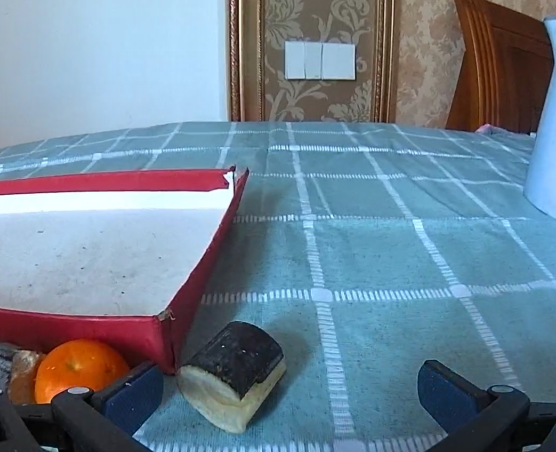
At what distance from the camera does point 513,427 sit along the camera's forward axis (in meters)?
0.067

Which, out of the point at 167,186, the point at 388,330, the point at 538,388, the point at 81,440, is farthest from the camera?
the point at 167,186

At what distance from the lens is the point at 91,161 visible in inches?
19.84

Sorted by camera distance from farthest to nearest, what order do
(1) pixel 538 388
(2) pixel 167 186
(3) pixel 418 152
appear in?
(3) pixel 418 152 > (2) pixel 167 186 > (1) pixel 538 388

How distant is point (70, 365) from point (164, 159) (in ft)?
1.251

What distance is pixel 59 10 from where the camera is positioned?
726mm

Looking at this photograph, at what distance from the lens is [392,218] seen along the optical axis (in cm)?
33.1

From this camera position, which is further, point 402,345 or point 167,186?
point 167,186

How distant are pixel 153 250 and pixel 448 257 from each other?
0.214 meters

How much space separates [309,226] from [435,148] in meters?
0.332

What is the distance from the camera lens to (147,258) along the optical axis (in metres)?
0.270

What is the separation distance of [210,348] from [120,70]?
873 millimetres

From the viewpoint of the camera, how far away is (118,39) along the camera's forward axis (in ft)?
2.633

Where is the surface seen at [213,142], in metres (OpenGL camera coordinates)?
(-0.090, 0.117, -0.544)

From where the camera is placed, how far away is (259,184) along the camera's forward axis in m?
0.395

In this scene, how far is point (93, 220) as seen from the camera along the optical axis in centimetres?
32.5

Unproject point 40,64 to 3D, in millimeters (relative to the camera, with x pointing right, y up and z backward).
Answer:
(-557, 395, -764)

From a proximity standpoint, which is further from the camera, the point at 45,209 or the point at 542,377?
the point at 45,209

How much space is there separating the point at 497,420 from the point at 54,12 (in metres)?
1.026

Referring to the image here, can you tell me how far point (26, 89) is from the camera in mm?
777

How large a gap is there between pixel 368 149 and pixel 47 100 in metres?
0.759

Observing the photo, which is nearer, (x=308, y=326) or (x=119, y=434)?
(x=119, y=434)

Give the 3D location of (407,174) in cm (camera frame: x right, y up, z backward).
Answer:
(14.7, 6.1, -43.7)
